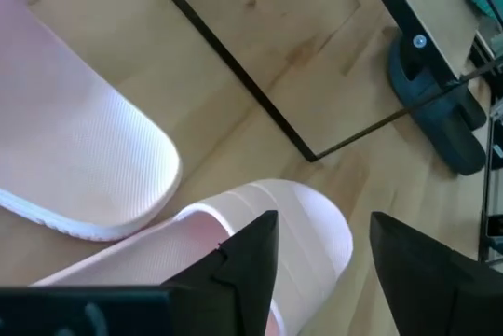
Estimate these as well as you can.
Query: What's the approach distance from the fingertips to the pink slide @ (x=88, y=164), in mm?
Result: 58 mm ahead.
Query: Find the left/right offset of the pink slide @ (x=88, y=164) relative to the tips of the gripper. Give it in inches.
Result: Around 4.9 in left.
